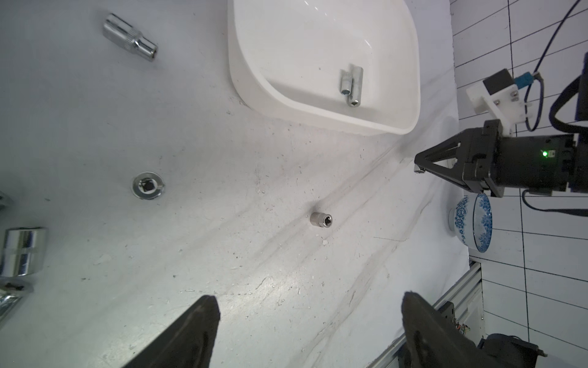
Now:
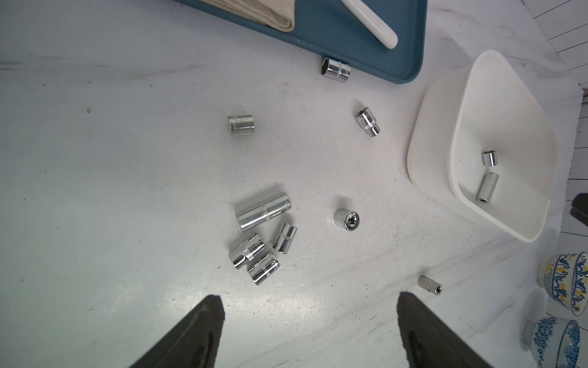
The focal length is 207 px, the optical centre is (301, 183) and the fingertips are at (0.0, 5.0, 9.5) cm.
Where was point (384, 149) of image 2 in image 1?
[192, 76]
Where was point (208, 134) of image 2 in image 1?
out of view
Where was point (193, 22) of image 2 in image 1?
out of view
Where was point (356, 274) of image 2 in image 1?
[211, 247]
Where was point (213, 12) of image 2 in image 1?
out of view
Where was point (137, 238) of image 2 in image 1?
out of view
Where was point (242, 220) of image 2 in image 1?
out of view
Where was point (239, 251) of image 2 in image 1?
out of view
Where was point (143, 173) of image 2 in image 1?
out of view
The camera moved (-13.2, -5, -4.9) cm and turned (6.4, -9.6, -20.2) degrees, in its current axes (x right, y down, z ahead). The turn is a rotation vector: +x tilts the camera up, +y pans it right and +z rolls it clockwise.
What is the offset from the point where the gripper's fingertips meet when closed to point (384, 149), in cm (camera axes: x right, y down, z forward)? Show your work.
In image 1: (192, 76)
Lens distortion: small
Without the rotation = (192, 76) rotated by (-6.4, 9.6, 20.2) degrees = (271, 87)
Parallax in x = 271 - 384 = -113 px
Pixels from centre = 271 - 301 = -30 px
Depth = (focal length × move right - pixels from centre × move ahead) / parallax = (207 × (-13.2) - (-30) × (-4.9)) / (-113) = (-2732.4 - 147) / (-113) = -2879.4 / (-113) = 25.5 cm
Right of the camera ≈ 10.3 cm
Down from the camera ≈ -3.9 cm
Offset = (right, down, depth) - fingertips = (10.3, -3.9, 25.5) - (0.0, 5.0, 9.5) = (10.3, -8.9, 16.0) cm
Would closing now pinch that exact spot? no
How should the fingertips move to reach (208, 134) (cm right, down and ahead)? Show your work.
In image 1: out of view, so can't triangulate
Depth by eye ≈ 16.9 cm
Right of the camera ≈ -7.6 cm
Down from the camera ≈ -3.8 cm
Offset = (right, down, depth) - fingertips = (-7.6, -3.8, 16.9) - (0.0, 5.0, 9.5) = (-7.6, -8.8, 7.4) cm
Would closing now pinch that exact spot? no
